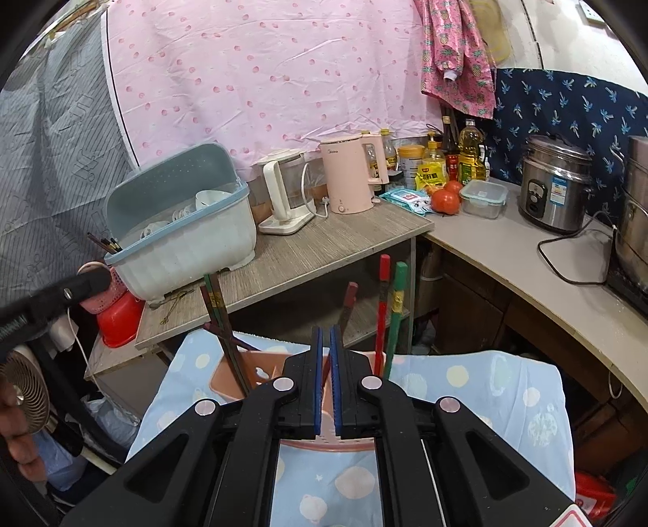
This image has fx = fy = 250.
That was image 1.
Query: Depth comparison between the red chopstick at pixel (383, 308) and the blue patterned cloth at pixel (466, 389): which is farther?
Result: the blue patterned cloth
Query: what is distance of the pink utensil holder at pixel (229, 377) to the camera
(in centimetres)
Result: 27 centimeters
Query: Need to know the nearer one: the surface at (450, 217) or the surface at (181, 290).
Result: the surface at (181, 290)
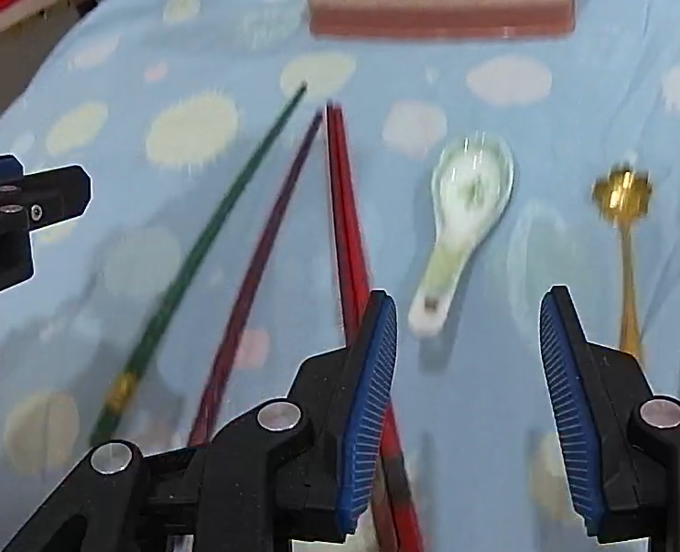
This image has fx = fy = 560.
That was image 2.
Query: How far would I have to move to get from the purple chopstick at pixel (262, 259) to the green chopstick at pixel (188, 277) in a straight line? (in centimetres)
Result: 4 centimeters
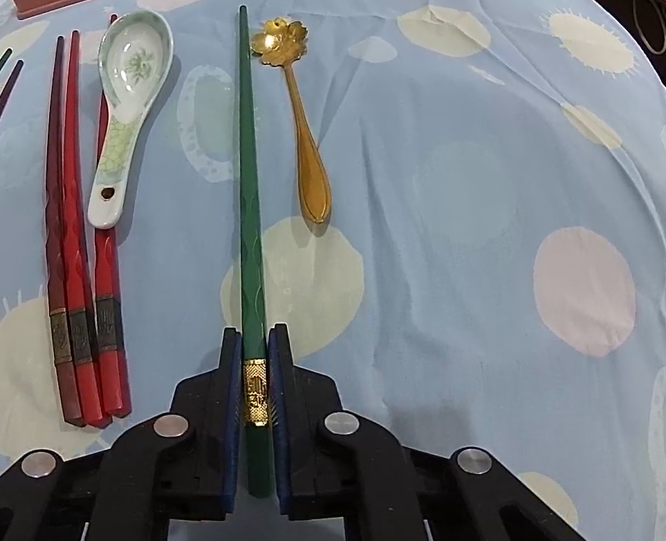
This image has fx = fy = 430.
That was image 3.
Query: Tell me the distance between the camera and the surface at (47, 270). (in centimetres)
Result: 13 centimeters
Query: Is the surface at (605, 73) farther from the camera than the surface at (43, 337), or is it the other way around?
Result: the surface at (605, 73)
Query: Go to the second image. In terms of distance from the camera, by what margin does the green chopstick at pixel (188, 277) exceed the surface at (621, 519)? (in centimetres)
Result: 21 centimeters
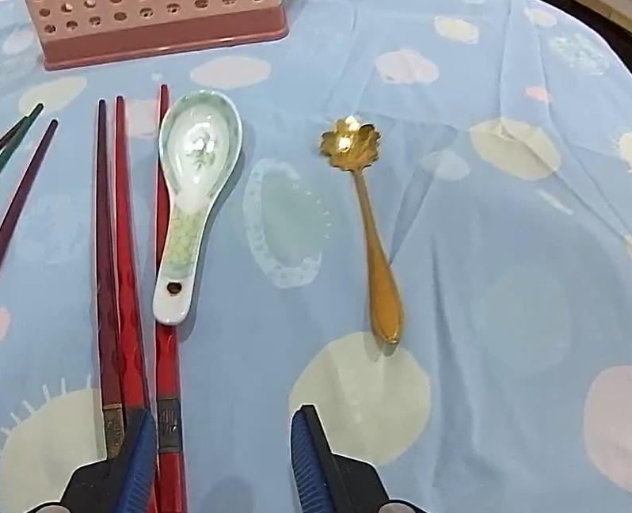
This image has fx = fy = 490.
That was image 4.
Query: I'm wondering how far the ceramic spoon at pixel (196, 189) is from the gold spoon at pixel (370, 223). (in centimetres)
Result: 8 centimeters
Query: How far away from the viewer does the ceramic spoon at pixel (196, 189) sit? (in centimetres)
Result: 21 centimeters
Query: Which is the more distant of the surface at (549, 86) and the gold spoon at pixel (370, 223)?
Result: the surface at (549, 86)
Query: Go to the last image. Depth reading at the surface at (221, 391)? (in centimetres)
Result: 15 centimeters
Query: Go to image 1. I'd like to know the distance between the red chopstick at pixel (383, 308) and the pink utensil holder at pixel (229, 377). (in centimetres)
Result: 20 centimeters
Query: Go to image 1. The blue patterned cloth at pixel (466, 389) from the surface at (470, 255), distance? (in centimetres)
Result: 34 centimeters
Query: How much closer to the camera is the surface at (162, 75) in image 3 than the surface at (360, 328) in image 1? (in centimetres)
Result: 67 centimeters
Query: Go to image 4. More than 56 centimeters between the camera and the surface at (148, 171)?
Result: no
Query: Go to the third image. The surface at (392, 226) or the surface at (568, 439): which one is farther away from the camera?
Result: the surface at (392, 226)
